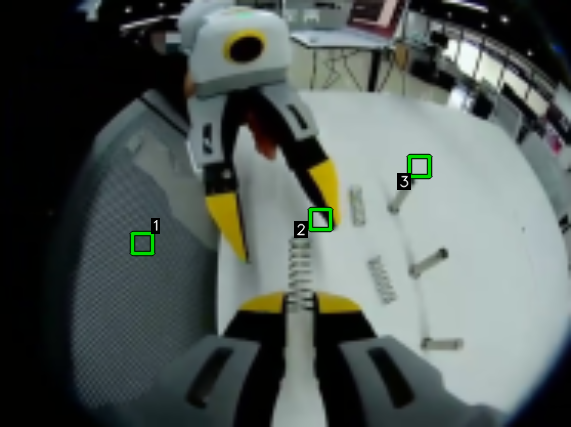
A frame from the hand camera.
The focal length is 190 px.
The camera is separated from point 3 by 10.3 in.
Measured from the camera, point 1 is 5.9 in away.
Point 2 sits 8.7 in from the camera.
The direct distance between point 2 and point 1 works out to 7.8 in.
